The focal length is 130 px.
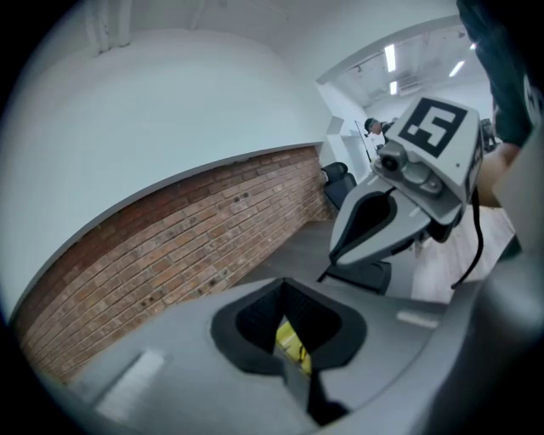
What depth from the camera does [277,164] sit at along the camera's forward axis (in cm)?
98.2

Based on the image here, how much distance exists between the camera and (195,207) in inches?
24.71

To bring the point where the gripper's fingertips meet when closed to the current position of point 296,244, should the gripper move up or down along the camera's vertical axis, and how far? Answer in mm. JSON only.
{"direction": "down", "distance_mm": 141}

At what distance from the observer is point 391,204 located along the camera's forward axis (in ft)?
0.33

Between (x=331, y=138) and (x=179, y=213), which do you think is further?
(x=331, y=138)

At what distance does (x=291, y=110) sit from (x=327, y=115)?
39.5 cm

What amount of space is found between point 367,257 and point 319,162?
1443mm

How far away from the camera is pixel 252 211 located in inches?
32.46

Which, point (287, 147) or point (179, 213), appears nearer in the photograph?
point (179, 213)

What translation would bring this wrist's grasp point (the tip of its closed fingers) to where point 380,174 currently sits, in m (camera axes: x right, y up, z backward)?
(0.111, 0.100, -0.009)

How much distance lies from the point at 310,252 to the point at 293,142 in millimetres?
808

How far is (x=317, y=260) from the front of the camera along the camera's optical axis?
1.985 ft

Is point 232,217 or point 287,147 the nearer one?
point 232,217

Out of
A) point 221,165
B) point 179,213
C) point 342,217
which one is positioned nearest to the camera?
point 342,217

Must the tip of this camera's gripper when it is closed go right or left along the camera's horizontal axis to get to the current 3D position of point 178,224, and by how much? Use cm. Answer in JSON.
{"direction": "left", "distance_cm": 50.9}

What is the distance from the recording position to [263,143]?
2.449 ft

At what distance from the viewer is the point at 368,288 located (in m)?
0.28

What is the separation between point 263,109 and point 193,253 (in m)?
1.02

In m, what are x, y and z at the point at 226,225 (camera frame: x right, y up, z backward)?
(-0.286, -0.061, -0.720)

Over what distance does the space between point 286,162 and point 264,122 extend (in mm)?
378

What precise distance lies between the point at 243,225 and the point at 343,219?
27.68 inches

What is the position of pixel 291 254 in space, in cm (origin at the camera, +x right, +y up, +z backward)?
(9.4, -23.9, -75.8)

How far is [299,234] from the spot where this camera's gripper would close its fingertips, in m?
0.87

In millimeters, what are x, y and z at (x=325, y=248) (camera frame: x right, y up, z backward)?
(269, -181, -662)

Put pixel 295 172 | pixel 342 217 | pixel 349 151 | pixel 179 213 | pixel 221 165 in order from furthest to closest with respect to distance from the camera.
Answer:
pixel 349 151 → pixel 295 172 → pixel 221 165 → pixel 179 213 → pixel 342 217

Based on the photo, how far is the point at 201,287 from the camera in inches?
23.56

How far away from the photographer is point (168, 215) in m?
0.54
